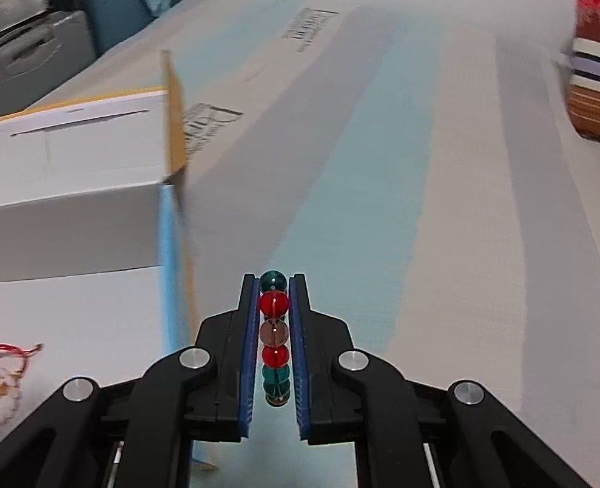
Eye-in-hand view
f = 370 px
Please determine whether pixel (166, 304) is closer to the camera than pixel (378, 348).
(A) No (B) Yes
(B) Yes
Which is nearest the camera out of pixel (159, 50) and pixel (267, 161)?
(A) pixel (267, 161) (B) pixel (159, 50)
(A) pixel (267, 161)
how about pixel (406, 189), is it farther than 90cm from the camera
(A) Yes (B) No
(B) No
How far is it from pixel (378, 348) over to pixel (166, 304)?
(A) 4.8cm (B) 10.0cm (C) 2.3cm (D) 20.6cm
(D) 20.6cm
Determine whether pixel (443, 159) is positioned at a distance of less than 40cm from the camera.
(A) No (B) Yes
(A) No
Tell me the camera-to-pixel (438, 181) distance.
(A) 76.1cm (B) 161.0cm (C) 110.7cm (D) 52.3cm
(D) 52.3cm
